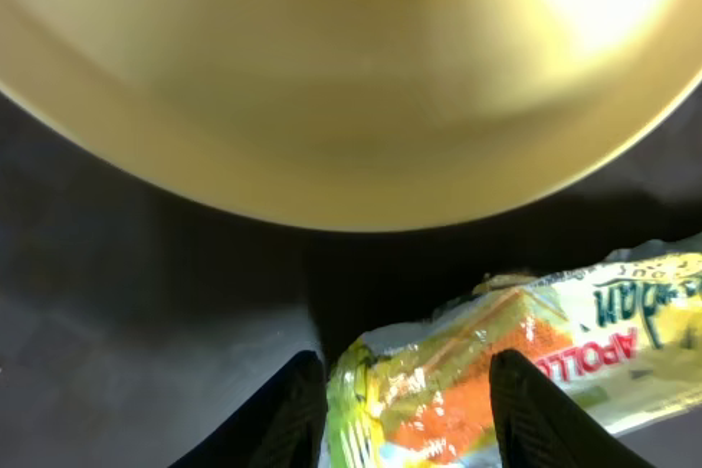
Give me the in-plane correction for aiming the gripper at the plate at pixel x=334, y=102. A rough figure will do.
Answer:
0.01 m to the left and 0.05 m up.
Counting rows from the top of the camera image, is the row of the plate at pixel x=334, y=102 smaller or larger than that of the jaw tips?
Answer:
The row number is smaller for the plate at pixel x=334, y=102.
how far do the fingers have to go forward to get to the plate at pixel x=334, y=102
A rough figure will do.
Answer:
0.03 m along the approach axis.
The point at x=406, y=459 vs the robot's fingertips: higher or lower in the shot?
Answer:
In the shot, the point at x=406, y=459 appears lower than the robot's fingertips.
